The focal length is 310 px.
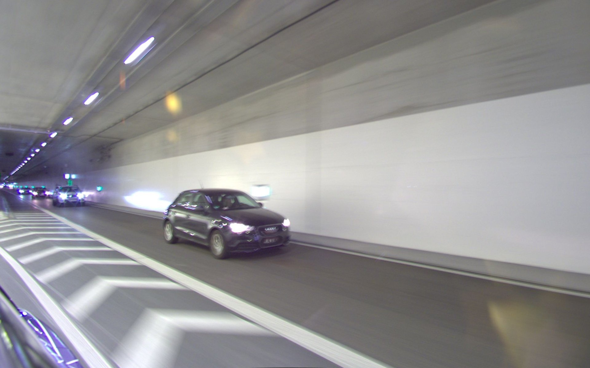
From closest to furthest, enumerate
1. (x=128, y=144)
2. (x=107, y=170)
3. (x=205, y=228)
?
(x=205, y=228) < (x=128, y=144) < (x=107, y=170)

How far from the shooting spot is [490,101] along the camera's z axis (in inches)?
231

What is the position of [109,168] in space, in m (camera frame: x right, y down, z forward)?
(-15.47, -1.20, 26.21)

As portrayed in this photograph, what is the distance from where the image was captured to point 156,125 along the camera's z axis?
16.2 meters

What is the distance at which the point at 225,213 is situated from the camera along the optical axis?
748 cm

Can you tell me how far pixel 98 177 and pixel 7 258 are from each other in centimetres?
2453

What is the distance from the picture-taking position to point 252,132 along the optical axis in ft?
37.2

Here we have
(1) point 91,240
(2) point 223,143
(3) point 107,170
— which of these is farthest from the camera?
(3) point 107,170

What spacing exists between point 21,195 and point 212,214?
73108mm

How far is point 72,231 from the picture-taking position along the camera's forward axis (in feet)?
39.9

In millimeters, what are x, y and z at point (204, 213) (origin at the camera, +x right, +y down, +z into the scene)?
(-2062, 724, 7350)

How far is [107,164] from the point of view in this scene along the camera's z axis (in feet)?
88.0

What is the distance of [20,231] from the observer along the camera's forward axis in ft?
41.0

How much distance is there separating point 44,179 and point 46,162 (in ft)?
107

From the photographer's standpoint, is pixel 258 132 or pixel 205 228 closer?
pixel 205 228

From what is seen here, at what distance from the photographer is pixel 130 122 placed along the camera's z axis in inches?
607

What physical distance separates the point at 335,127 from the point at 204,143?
7545mm

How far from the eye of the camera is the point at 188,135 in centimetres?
1527

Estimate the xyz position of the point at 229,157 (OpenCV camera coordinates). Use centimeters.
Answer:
(-246, -102, 1243)

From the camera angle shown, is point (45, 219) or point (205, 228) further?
point (45, 219)

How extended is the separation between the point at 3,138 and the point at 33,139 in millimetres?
1780

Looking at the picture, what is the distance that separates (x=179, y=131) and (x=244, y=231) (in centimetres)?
1097
